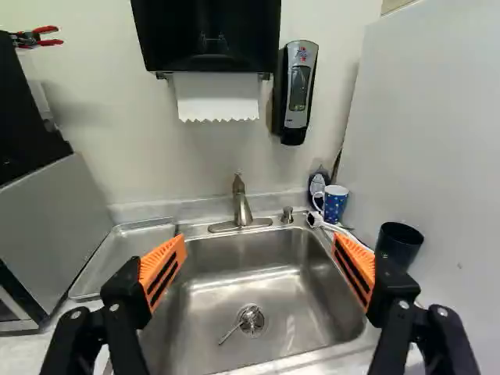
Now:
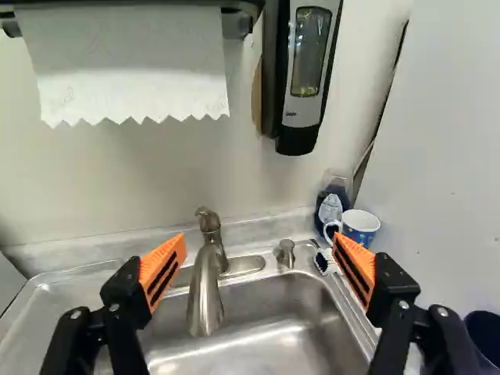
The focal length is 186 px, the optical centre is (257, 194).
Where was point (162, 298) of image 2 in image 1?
[206, 238]
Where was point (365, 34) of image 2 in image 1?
[334, 75]
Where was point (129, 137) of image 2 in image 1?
[193, 134]
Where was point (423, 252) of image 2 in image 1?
[370, 203]
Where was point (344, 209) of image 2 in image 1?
[326, 184]
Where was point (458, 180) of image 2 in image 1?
[382, 155]
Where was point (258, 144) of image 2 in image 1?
[270, 140]
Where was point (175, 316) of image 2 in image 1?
[212, 253]
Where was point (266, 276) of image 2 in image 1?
[272, 229]
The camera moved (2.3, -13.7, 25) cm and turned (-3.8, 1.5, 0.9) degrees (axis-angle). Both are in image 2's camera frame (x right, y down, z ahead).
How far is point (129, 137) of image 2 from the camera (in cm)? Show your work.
In image 1: (193, 134)
Lens distortion: small
Without the rotation = (193, 134) rotated by (3.8, -1.5, -0.9) degrees = (185, 121)
Disparity in x = 185 - 129 = 56 px
Pixels from centre = 185 - 257 = -72 px
Depth = (focal length × move right - pixels from centre × move ahead) / disparity = (186 × 2.3 - (-72) × 25) / 56 = (427.8 - (-1800)) / 56 = 2227.8 / 56 = 39.8 cm
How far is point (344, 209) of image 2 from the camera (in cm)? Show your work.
In image 1: (326, 184)
Lens distortion: small
Without the rotation = (326, 184) rotated by (3.8, -1.5, -0.9) degrees = (321, 171)
Disparity in y = 171 - 209 = -38 px
Pixels from centre = 171 - 194 = -23 px
Depth = (focal length × move down - pixels from centre × move ahead) / disparity = (186 × (-13.7) - (-23) × 25) / (-38) = (-2548.2 - (-575)) / (-38) = -1973.2 / (-38) = 51.9 cm
